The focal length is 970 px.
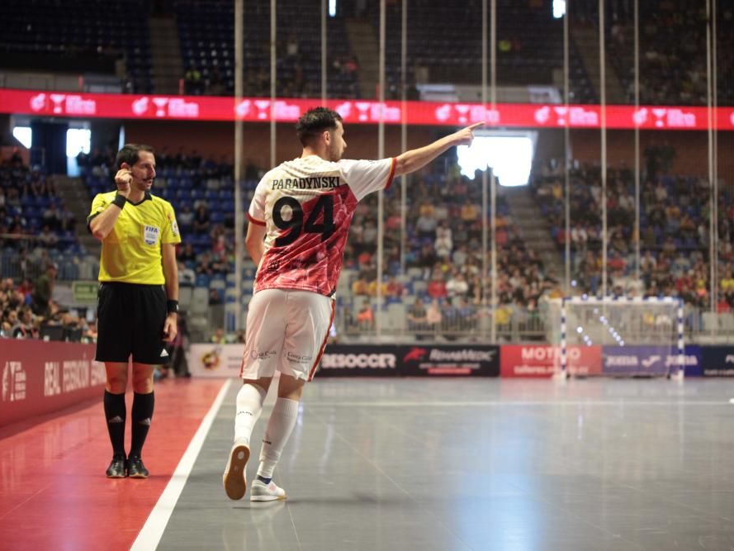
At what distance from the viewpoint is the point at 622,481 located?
5216 mm

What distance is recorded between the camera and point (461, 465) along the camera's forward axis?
5900 millimetres

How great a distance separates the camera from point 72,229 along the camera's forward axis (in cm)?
2347

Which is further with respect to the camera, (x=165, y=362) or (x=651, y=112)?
(x=651, y=112)

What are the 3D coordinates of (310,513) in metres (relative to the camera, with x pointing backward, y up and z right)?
(-4.17, -1.03, -0.25)

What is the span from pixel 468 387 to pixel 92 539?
45.5 feet

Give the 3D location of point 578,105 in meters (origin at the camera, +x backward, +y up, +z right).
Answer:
(-22.72, 3.98, 4.95)

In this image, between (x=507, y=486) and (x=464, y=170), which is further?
(x=464, y=170)

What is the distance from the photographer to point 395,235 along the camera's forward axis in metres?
20.8

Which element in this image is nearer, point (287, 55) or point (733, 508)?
point (733, 508)

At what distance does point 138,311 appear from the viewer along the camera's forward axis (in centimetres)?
544

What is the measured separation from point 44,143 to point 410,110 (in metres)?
11.6

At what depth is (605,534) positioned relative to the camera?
3.70m

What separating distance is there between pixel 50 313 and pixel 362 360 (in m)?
8.05

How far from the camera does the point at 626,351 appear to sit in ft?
70.3

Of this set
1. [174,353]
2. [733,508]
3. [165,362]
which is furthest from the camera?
[174,353]

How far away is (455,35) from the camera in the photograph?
21.2 meters

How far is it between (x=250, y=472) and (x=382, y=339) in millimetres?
15439

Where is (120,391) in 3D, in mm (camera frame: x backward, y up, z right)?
(-5542, -670, -1421)

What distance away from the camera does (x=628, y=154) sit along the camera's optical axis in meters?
22.5

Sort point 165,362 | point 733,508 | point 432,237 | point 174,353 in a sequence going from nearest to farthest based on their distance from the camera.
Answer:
point 733,508
point 165,362
point 174,353
point 432,237

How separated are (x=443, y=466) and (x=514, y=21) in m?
16.9

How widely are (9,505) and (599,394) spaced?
11516 millimetres
